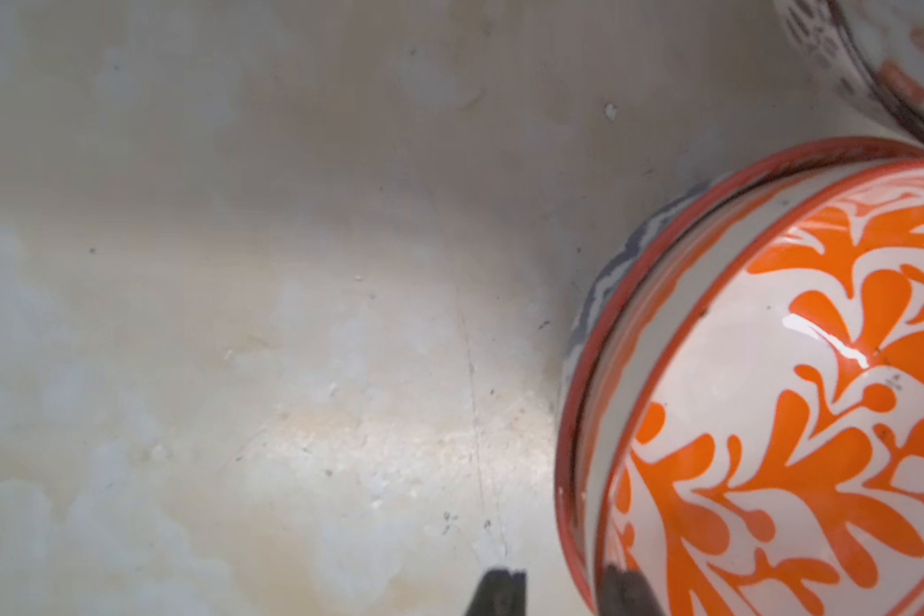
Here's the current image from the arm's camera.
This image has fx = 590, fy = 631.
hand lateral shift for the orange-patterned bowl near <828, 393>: 3.1 in right
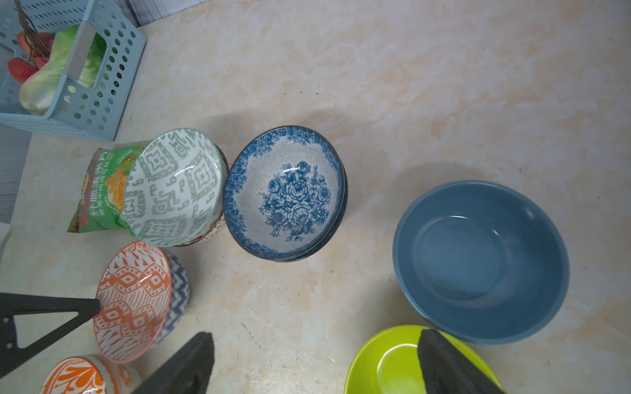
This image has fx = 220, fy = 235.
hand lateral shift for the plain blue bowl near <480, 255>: 5.9 in right
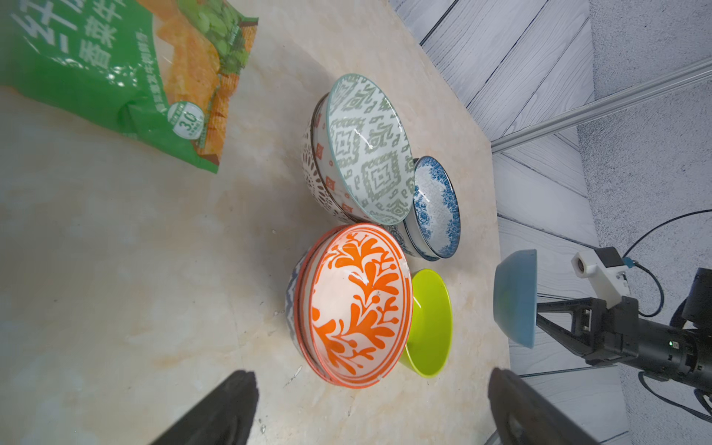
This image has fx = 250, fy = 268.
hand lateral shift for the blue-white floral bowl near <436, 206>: 3.9 in right
